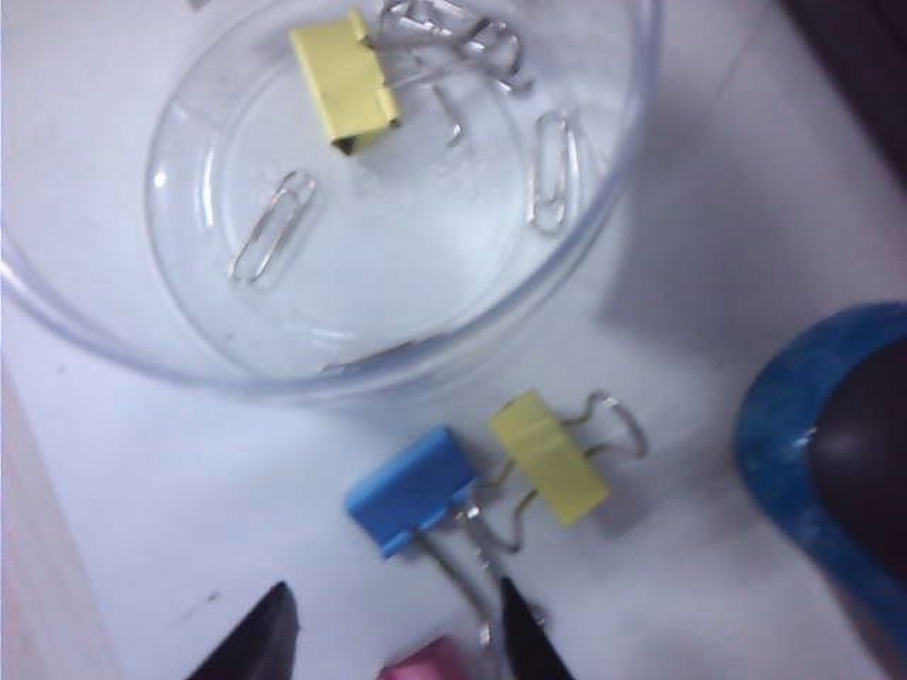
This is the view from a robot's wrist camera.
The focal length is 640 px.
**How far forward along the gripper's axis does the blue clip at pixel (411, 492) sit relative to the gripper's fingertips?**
Roughly 0.033 metres.

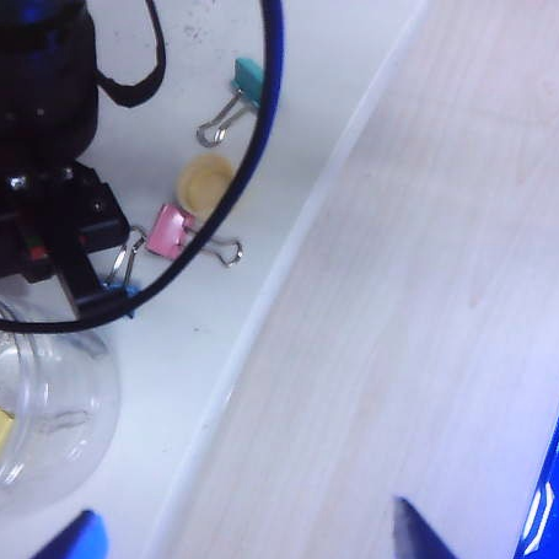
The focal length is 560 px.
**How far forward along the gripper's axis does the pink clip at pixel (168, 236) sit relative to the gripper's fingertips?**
Roughly 0.200 metres.

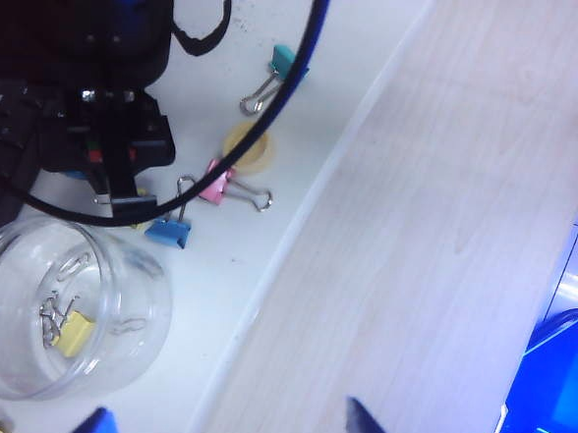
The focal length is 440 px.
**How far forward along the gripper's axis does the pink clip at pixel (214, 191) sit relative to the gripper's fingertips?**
Roughly 0.202 metres.

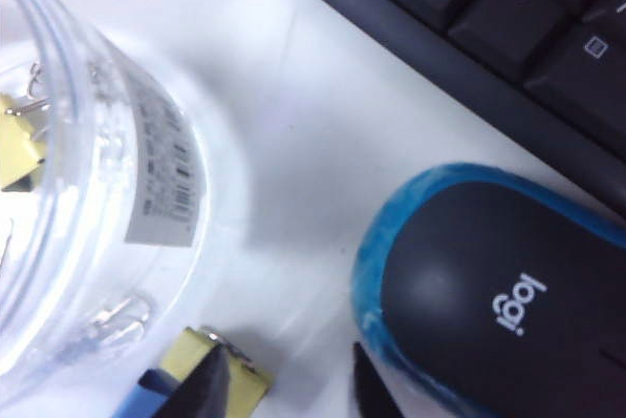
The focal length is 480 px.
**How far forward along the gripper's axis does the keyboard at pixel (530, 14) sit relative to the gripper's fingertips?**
Roughly 0.062 metres.

